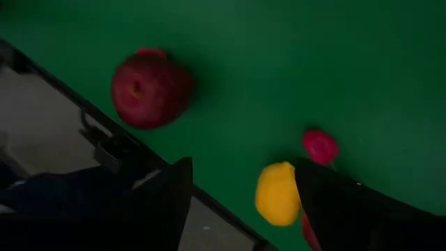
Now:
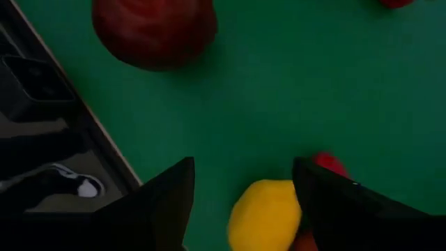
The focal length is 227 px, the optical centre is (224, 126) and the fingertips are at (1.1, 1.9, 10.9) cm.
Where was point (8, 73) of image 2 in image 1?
[104, 151]
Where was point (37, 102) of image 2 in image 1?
[122, 162]
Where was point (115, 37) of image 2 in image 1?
[132, 123]
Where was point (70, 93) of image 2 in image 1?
[138, 145]
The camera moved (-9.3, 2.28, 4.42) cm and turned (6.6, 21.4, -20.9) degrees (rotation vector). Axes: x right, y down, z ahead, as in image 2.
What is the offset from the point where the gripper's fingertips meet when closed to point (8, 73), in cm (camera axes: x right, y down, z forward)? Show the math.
Same point in image 1: (104, 151)
Lens distortion: small
With the camera's turn undone = (104, 151) rotated by (-6.6, -21.4, 20.9) degrees = (-47, 111)
Parallax in x = -47 - 8 = -55 px
Pixels from centre = -47 - 224 = -271 px
Depth = (focal length * move right - pixels from centre * move ahead) / parallax = (227 * (-9.3) - (-271) * 4.42) / (-55) = (-2111.1 - (-1197.82)) / (-55) = -913.28 / (-55) = 16.6 cm
Right of the camera ≈ -16.1 cm
Down from the camera ≈ -3.9 cm
Offset = (right, down, depth) - fingertips = (-16.1, -3.9, 16.6) - (1.1, 1.9, 10.9) = (-17.2, -5.8, 5.7) cm
Would closing now pinch that exact spot? no
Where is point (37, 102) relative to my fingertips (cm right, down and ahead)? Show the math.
Same point in image 1: (122, 162)
Lens distortion: small
With the camera's turn undone = (122, 162) rotated by (-6.6, -21.4, 20.9) degrees = (-25, 134)
Parallax in x = -25 - 37 = -62 px
Pixels from centre = -25 - 224 = -249 px
Depth = (focal length * move right - pixels from centre * move ahead) / parallax = (227 * (-9.3) - (-249) * 4.42) / (-62) = (-2111.1 - (-1100.58)) / (-62) = -1010.52 / (-62) = 16.3 cm
Right of the camera ≈ -13.7 cm
Down from the camera ≈ -1.8 cm
Offset = (right, down, depth) - fingertips = (-13.7, -1.8, 16.3) - (1.1, 1.9, 10.9) = (-14.8, -3.7, 5.4) cm
Would closing now pinch that exact spot? no
